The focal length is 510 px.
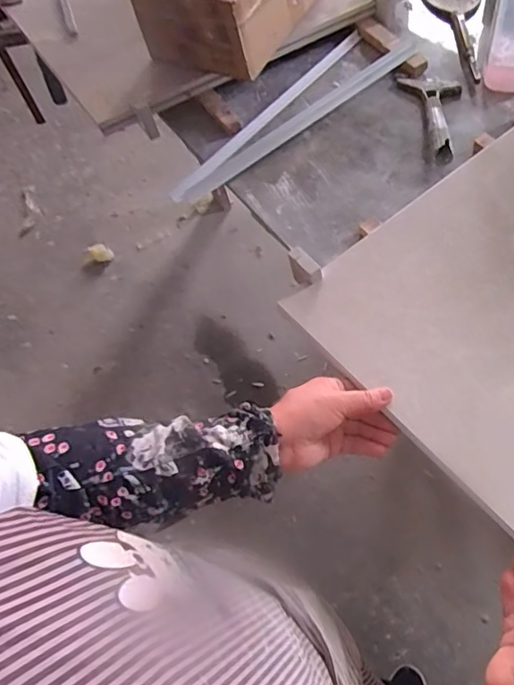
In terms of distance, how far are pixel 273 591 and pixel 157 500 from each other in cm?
12.7

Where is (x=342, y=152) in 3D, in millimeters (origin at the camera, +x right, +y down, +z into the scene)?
(130, -265, 714)

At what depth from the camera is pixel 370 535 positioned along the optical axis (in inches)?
50.30

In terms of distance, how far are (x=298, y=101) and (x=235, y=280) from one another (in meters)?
0.92

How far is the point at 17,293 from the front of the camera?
1814 millimetres

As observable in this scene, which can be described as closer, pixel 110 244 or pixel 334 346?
pixel 334 346

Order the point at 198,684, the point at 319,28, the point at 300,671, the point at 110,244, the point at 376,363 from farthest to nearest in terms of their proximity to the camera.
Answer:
1. the point at 110,244
2. the point at 319,28
3. the point at 376,363
4. the point at 300,671
5. the point at 198,684

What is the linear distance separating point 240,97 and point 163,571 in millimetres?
693

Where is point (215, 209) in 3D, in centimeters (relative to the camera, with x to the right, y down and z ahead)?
(-10.0, -43.5, 179.4)

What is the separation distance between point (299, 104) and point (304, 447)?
0.52 meters

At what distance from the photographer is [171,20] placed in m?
0.73

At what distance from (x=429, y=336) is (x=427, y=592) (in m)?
0.93

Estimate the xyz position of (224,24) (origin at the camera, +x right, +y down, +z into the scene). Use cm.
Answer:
(-2.6, -39.9, 68.6)

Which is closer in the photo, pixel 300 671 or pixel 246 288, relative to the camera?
pixel 300 671

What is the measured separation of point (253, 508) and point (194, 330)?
0.57m

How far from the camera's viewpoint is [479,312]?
1.685ft

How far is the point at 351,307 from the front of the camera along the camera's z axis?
1.815ft

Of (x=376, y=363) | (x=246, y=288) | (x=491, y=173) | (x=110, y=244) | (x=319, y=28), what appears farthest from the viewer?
(x=110, y=244)

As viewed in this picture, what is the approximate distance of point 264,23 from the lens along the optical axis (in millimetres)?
710

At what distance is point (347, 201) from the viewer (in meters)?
0.66

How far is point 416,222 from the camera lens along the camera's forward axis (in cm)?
58.7

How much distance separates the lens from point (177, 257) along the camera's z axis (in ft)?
5.72

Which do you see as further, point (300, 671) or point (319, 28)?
point (319, 28)
